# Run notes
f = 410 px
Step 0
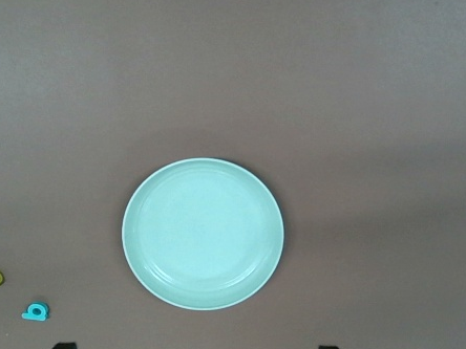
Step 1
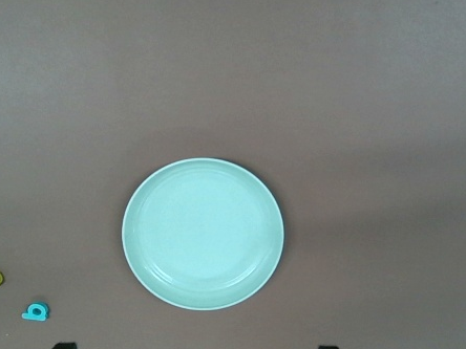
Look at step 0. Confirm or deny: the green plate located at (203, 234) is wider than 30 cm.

no

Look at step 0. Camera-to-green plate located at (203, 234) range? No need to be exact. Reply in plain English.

Roughly 52 cm.

